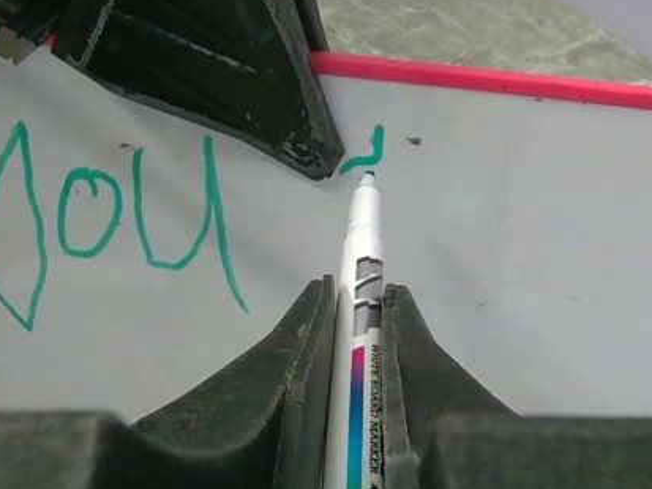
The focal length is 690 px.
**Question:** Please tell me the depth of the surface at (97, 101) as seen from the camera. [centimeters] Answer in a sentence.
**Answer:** The estimated depth of the surface at (97, 101) from the camera is 22.8 centimeters.

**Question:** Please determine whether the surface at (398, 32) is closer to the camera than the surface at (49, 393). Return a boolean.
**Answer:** false

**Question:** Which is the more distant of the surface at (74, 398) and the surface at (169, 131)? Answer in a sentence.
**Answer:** When the surface at (74, 398) and the surface at (169, 131) are compared by camera distance, the farther is the surface at (74, 398).

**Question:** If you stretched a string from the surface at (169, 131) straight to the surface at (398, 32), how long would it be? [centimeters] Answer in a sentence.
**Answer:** The 3D distance between the surface at (169, 131) and the surface at (398, 32) comes to 43.6 centimeters.

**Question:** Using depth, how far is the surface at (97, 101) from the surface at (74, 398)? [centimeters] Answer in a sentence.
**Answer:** The straight-line distance between the surface at (97, 101) and the surface at (74, 398) is 13.8 centimeters.

